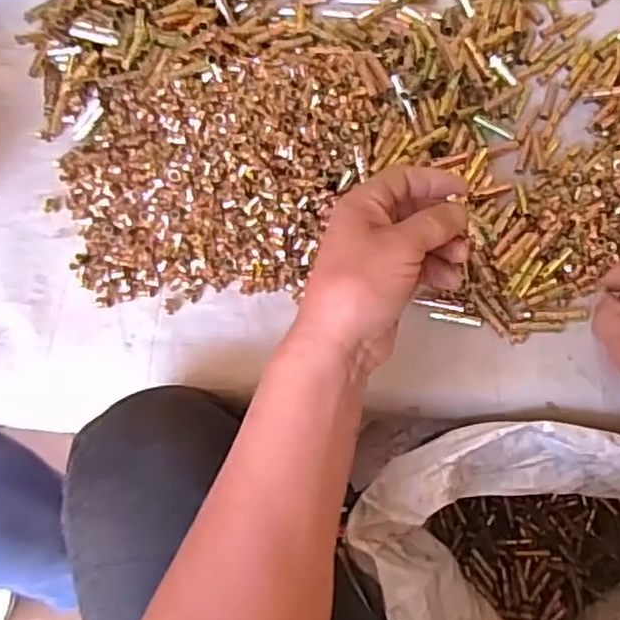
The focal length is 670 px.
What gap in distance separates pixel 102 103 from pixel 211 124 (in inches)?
4.62

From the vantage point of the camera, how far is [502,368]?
0.48 metres

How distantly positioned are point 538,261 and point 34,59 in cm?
51.2

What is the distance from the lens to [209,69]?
610 mm

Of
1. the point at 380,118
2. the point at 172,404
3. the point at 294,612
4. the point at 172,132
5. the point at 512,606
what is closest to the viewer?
the point at 294,612

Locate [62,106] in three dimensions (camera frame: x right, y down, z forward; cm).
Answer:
(-21.4, -18.6, 65.0)

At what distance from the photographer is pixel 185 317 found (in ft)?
1.80

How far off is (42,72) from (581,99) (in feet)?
1.64

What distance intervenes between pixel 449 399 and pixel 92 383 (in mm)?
276

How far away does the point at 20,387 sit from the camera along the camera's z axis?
573 mm

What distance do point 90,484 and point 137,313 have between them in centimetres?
16.4

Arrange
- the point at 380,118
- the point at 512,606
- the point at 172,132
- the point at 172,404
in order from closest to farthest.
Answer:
the point at 172,404 → the point at 380,118 → the point at 172,132 → the point at 512,606

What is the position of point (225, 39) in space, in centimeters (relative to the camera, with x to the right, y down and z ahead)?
(-7.1, -24.8, 62.4)

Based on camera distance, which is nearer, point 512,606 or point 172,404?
point 172,404

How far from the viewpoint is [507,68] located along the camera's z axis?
566 mm

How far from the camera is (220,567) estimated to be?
35.2 cm

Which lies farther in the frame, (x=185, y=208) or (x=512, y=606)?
(x=512, y=606)

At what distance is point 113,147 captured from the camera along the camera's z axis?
0.61m

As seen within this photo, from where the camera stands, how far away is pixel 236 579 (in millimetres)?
349

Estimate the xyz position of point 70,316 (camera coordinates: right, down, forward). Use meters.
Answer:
(-0.180, 0.003, 0.575)

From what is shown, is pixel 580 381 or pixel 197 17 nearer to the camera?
pixel 580 381

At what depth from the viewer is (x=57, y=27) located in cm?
66.1

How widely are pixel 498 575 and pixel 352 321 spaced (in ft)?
1.61
